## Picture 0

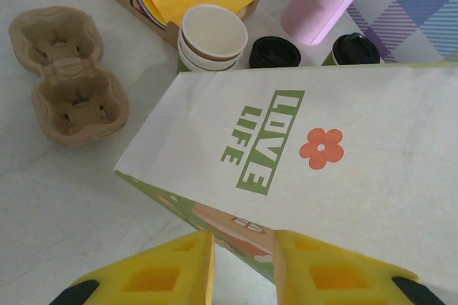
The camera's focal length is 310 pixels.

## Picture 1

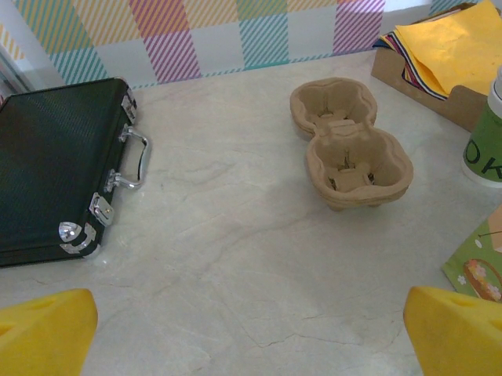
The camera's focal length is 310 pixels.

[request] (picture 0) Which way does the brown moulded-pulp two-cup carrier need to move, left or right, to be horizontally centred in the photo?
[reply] right
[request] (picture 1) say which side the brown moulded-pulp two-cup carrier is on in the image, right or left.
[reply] right
